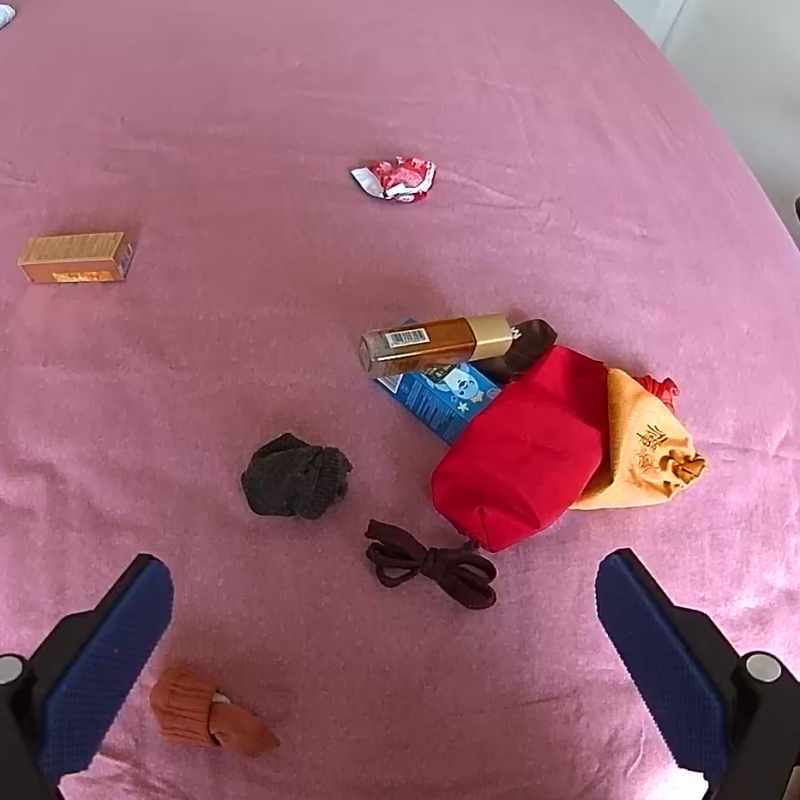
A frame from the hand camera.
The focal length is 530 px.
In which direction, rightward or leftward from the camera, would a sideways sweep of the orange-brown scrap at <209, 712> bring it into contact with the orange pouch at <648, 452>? rightward
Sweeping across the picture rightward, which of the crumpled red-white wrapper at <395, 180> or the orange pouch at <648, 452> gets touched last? the orange pouch
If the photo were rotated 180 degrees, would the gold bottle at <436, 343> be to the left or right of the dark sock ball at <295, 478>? left
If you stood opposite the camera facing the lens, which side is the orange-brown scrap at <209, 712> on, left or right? right
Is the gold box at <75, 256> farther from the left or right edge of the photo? right
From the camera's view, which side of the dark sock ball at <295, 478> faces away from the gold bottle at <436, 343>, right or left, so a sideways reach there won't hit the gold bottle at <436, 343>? left
